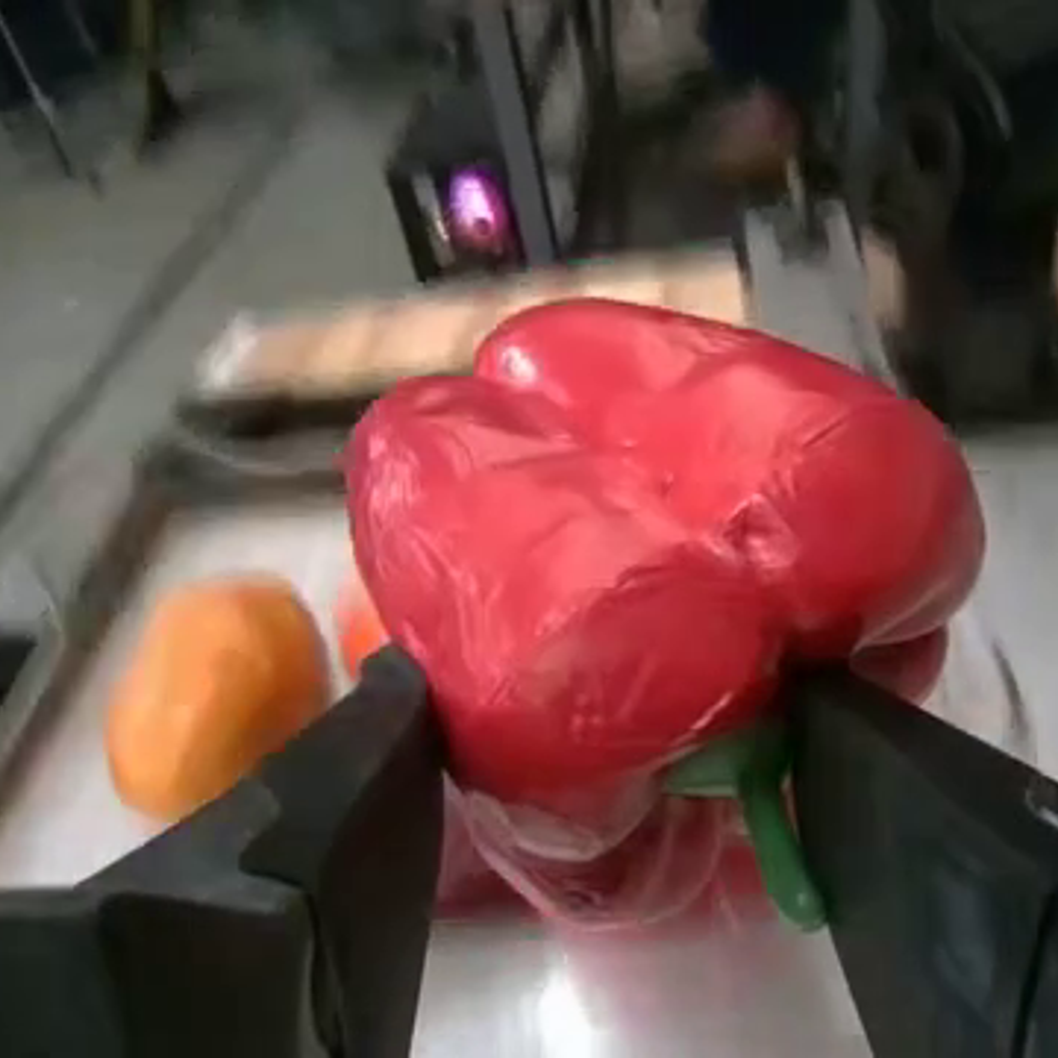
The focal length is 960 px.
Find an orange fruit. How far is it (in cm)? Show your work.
Location: (221, 689)
Edges: (110, 765), (303, 606)
Apparent size = sqrt((303 - 110)^2 + (765 - 606)^2) = 250 px
Actual size: about 7.0 cm
Distance = focal length * actual size / apparent size = 960 * 7.0 / 250 = 26.9 cm
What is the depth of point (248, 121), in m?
3.88
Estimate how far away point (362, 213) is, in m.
2.90
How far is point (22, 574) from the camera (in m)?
0.38
